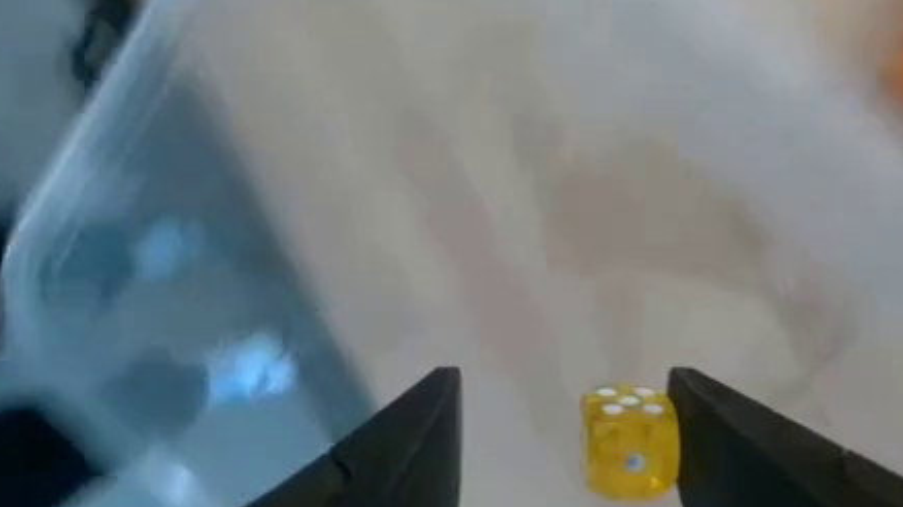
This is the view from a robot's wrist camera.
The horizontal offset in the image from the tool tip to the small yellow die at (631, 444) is 0.7 centimetres right.
